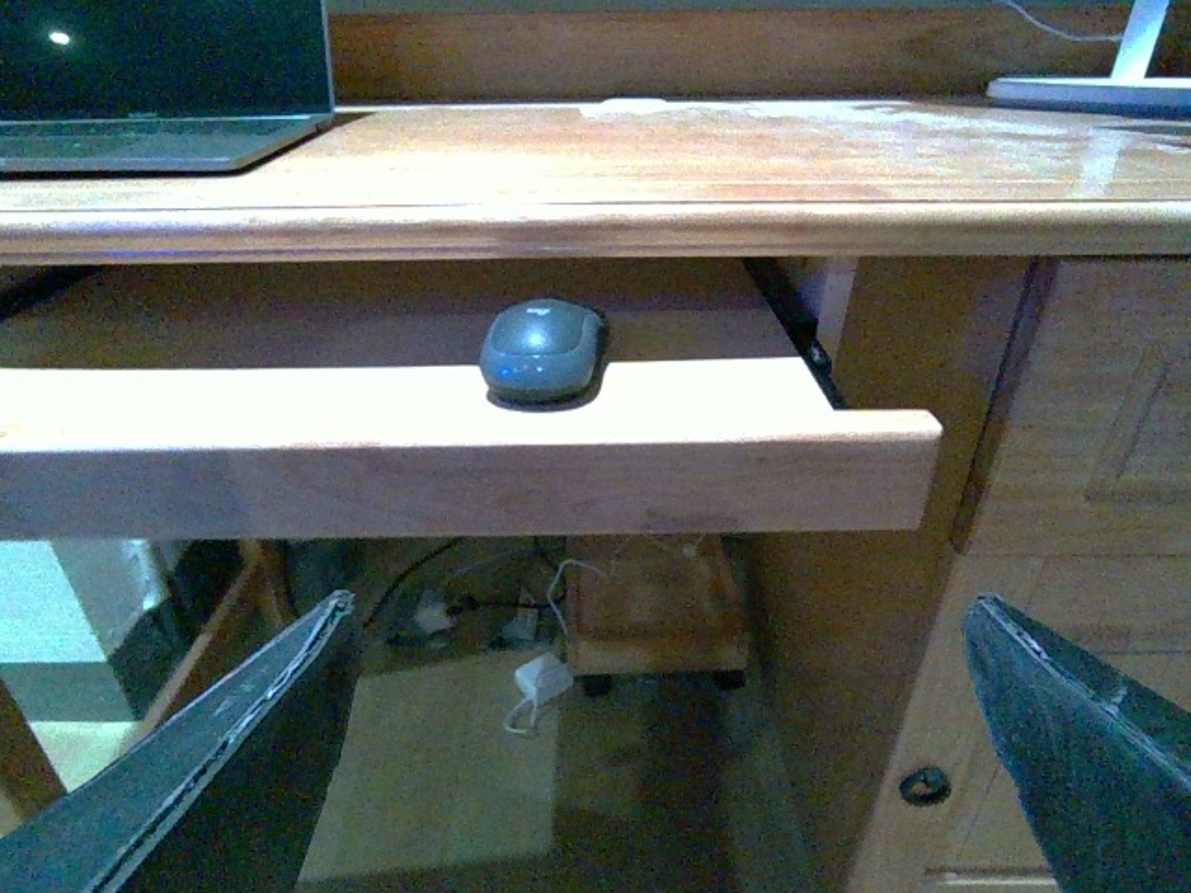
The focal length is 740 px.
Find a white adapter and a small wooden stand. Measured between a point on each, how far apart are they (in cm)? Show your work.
White adapter: at (542, 679), depth ~ 104.6 cm
Small wooden stand: at (652, 603), depth ~ 106.3 cm
Offset across the image ~ 18.8 cm
Depth offset = 106.3 - 104.6 = 1.7 cm
Straight-line distance = sqrt(offset across the image**2 + depth offset**2) = sqrt(18.8**2 + 1.7**2) = 18.9 cm
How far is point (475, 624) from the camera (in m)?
1.17
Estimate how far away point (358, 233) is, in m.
0.34
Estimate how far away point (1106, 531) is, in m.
0.45
